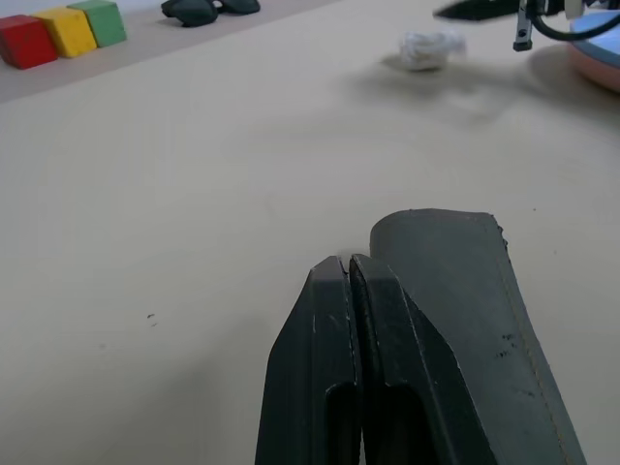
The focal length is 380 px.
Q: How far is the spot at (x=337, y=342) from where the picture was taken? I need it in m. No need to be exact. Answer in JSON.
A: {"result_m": 0.06}
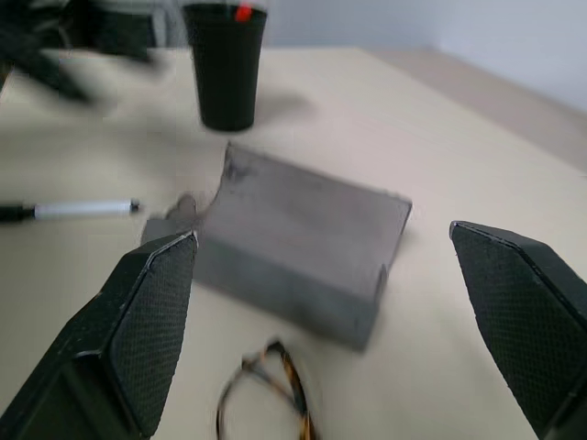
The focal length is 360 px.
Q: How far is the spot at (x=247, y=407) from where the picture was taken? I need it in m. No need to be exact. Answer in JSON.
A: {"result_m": 0.17}
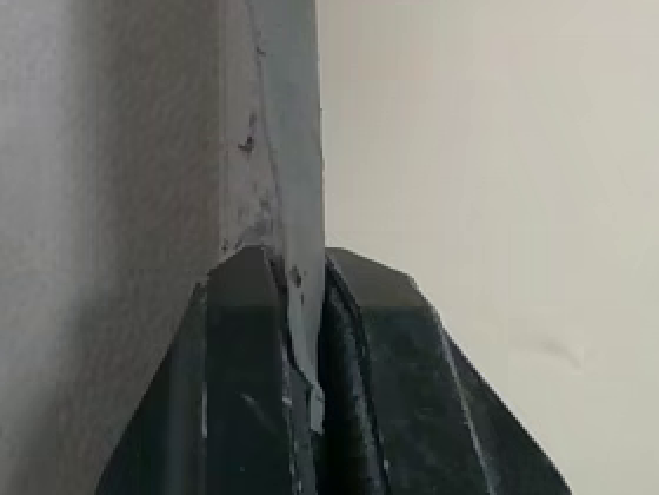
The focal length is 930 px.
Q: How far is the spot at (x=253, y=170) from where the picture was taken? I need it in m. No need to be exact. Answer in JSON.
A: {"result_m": 0.09}
